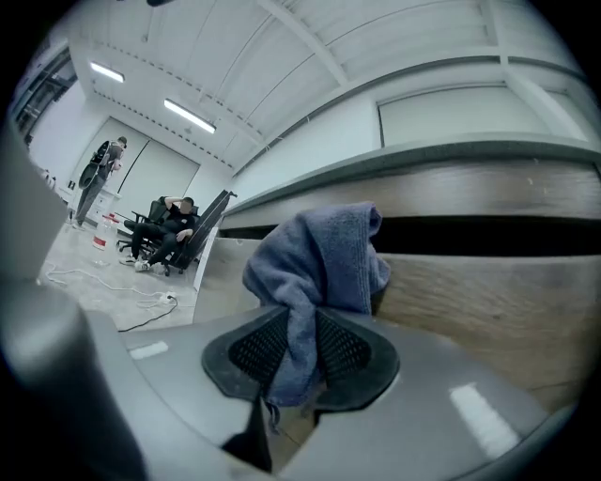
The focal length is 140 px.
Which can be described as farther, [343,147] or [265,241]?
[343,147]

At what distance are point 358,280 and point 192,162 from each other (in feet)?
14.263

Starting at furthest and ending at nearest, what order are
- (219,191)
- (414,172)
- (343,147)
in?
(219,191) > (343,147) > (414,172)

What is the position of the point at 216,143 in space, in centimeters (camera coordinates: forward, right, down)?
(252.1, -203.0, -215.5)

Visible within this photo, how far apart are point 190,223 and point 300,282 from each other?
238.7cm

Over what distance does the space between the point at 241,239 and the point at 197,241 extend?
2488 mm

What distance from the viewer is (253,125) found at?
6.685 ft

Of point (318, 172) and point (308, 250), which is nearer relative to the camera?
point (308, 250)

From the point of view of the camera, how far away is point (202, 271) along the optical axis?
1368 mm

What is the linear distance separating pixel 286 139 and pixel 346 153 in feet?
4.752

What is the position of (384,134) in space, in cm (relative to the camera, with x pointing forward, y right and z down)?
(94.0, 66.4, -87.3)

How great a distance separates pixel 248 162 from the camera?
2.851 m

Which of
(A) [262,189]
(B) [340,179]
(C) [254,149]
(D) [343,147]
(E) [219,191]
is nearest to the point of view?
(B) [340,179]

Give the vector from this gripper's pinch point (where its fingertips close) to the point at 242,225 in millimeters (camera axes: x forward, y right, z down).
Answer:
(179, -128, -79)

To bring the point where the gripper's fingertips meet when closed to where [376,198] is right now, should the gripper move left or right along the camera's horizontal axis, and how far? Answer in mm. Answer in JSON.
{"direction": "right", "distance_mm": 63}

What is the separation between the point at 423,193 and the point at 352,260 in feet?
0.224

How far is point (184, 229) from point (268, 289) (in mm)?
2260

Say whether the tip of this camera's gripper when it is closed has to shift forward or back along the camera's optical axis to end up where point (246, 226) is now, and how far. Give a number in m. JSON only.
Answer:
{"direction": "forward", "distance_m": 0.161}

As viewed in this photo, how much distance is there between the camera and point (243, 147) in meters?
2.555

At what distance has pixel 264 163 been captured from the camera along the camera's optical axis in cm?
215.0

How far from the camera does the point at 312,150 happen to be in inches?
50.28

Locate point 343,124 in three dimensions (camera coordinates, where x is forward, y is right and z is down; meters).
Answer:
(1.107, 0.356, -1.086)

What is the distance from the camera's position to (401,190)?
0.091 m

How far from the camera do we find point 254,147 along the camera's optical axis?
8.237 feet

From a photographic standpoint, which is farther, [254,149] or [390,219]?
[254,149]

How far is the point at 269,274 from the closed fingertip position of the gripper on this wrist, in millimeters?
32

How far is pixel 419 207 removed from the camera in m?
0.079
